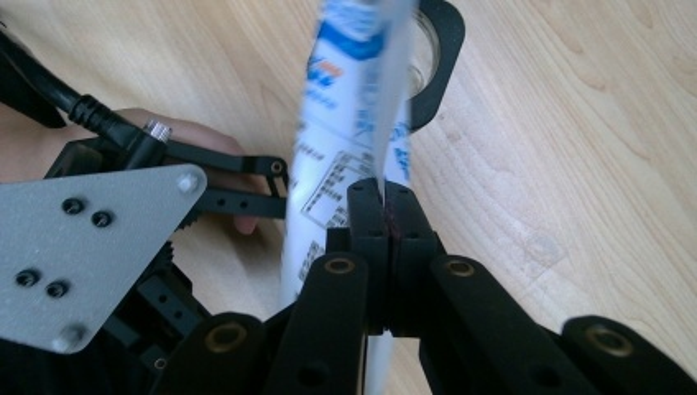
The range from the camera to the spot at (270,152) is 26.7 centimeters.
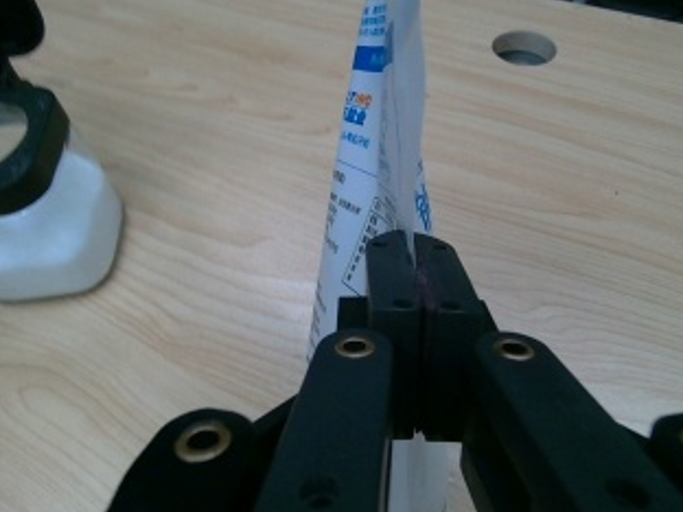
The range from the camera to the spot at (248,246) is 27.2 centimeters.
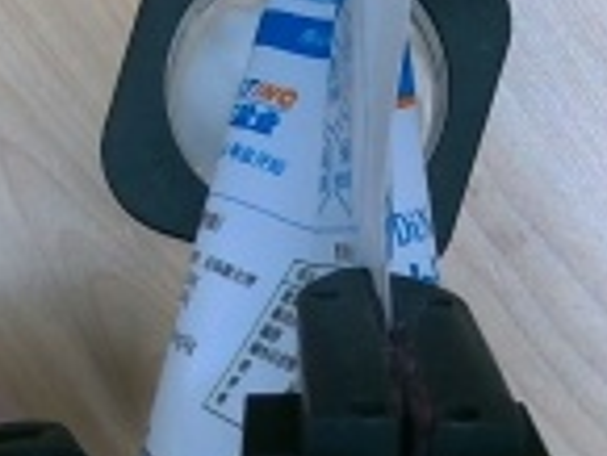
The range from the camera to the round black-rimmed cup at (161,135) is 18.3 centimeters.
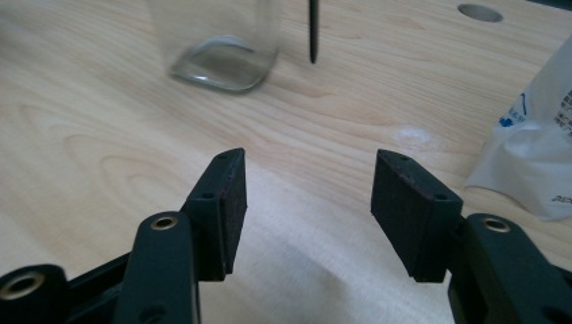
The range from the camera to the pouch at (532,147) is 12.8 centimeters.
